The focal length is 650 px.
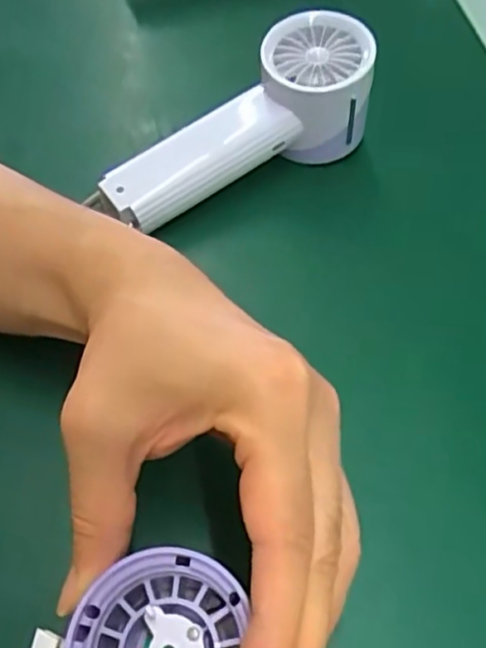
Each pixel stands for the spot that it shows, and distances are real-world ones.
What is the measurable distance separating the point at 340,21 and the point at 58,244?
0.220 m

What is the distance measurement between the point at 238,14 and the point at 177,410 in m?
0.406

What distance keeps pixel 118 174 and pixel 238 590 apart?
0.761 ft

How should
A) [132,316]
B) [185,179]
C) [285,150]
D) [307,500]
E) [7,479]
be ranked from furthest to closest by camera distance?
1. [285,150]
2. [185,179]
3. [7,479]
4. [132,316]
5. [307,500]

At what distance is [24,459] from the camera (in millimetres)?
315

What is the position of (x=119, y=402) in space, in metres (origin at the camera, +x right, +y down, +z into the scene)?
(-0.041, 0.026, 0.213)

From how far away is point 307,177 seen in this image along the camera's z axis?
41.0 centimetres

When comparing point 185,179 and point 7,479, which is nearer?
point 7,479

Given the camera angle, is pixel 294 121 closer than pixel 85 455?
No

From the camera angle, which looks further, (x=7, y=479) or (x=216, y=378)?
(x=7, y=479)

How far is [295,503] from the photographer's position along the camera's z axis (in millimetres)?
195

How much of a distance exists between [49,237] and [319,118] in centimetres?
18.5

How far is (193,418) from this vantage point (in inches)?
8.18

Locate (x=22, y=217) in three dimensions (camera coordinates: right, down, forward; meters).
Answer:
(-0.090, -0.044, 0.266)

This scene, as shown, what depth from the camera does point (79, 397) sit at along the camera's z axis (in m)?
0.219

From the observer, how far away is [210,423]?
0.205 metres

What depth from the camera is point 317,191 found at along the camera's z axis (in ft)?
1.350

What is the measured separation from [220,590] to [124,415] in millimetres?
66

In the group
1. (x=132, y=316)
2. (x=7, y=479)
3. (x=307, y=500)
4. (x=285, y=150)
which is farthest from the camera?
(x=285, y=150)

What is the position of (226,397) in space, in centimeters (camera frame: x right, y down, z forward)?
(-0.5, 2.3, 20.1)

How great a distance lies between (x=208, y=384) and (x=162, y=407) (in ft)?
0.061

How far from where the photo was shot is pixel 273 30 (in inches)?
14.76

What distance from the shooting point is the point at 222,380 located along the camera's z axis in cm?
20.3
